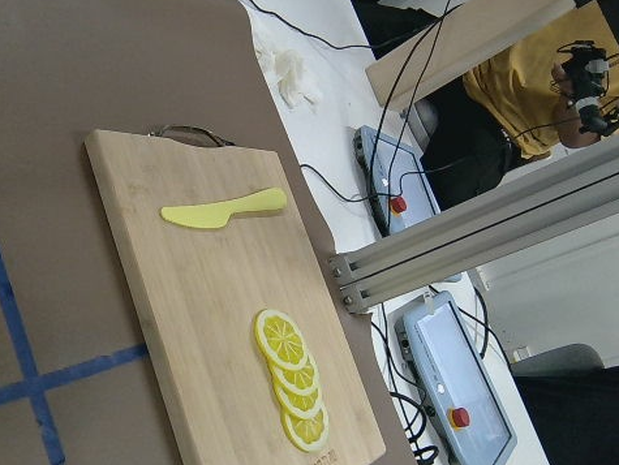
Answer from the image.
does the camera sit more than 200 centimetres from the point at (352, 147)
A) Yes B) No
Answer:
B) No
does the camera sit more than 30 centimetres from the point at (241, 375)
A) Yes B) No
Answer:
A) Yes
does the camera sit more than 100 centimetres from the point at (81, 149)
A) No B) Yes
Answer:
A) No
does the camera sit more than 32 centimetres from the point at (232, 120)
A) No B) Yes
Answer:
B) Yes
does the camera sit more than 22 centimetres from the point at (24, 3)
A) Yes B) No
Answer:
A) Yes
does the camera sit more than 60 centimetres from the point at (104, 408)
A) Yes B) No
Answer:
B) No
